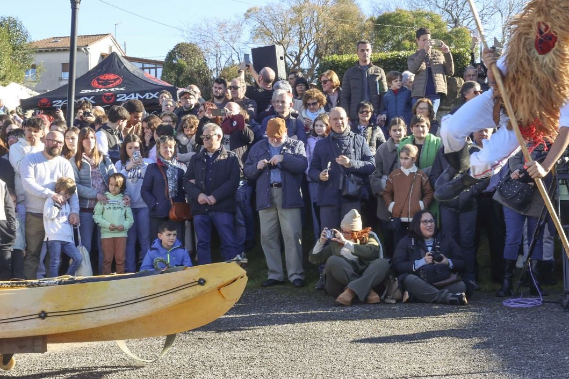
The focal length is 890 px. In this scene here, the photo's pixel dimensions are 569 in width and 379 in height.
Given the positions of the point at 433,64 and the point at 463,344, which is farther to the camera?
the point at 433,64

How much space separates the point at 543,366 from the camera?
665 cm

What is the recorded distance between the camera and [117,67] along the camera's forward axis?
987 inches

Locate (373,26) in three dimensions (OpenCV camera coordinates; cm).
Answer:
(468, -858, 4705)

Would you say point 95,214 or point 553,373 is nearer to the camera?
point 553,373

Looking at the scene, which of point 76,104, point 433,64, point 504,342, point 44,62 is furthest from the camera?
point 44,62

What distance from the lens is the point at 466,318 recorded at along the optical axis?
8829 mm

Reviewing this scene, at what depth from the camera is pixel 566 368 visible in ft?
21.5

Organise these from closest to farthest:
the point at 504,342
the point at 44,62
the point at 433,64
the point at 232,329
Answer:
the point at 504,342 → the point at 232,329 → the point at 433,64 → the point at 44,62

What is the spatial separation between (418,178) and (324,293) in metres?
1.82

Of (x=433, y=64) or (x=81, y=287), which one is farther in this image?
(x=433, y=64)

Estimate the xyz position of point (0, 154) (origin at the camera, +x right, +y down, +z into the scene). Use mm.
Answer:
(-3631, -447, 11782)

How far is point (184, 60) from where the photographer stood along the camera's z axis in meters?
45.7

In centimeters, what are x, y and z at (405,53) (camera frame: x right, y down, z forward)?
(289, -324, 2129)

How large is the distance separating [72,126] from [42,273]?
234 centimetres

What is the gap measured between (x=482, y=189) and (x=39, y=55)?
227 feet

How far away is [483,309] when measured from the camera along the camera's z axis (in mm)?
9287

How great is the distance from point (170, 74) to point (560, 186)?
38.7 m

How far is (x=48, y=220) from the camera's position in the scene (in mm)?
10879

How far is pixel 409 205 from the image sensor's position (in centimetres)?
1044

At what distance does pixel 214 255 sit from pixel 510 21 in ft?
23.6

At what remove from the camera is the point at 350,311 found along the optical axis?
31.5 ft

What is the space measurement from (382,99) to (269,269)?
3.73m
